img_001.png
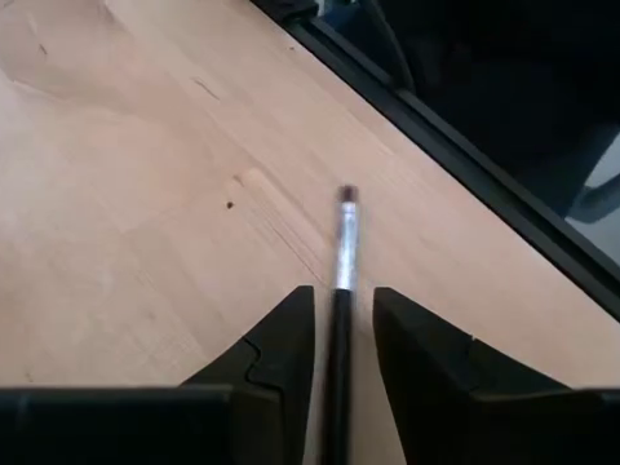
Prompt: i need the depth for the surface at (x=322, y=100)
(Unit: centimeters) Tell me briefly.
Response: It's about 16.0 centimetres away.

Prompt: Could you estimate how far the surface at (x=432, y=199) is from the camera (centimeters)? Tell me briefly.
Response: Somewhere near 14.3 centimetres.

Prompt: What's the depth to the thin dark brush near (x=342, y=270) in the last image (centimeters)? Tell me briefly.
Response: I'd say 12.0 centimetres.

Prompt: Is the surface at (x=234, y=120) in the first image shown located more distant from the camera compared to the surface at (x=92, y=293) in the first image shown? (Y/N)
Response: Y

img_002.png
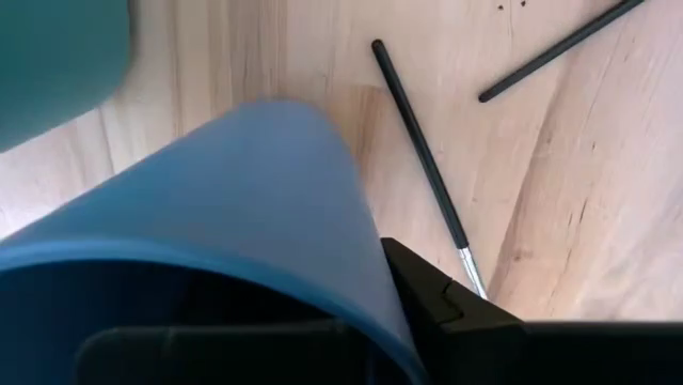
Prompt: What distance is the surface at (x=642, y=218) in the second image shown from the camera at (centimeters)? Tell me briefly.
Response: Somewhere near 15.9 centimetres.

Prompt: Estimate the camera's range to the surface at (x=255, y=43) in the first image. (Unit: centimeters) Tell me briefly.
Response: I'd say 17.2 centimetres.

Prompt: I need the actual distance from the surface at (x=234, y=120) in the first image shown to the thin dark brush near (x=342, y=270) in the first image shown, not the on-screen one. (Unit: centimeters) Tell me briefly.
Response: roughly 6.6 centimetres

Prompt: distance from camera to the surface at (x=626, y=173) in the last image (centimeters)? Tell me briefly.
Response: Looks like 15.2 centimetres.

